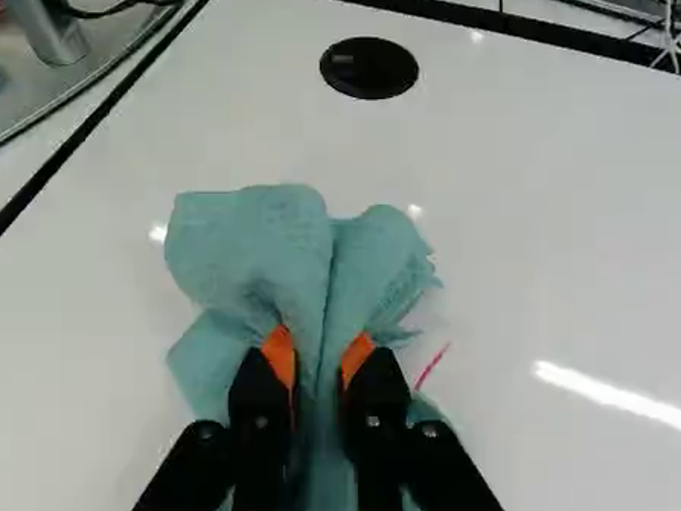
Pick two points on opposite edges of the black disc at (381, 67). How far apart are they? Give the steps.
Real size ~ 8.4 cm
Opposite edges: (320, 67), (418, 67)
Size in pixels = 418 - 320 = 98 px
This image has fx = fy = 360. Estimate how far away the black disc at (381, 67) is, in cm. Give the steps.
Distance from the camera = focal length * real size / size in pixels = 360 * 8.4 / 98 = 30.9 cm
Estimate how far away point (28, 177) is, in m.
0.30
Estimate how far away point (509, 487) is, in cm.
16.7
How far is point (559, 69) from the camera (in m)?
0.32
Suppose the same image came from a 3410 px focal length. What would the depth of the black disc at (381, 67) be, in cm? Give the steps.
Distance from the camera = focal length * real size / size in pixels = 3410 * 8.4 / 98 = 292.3 cm
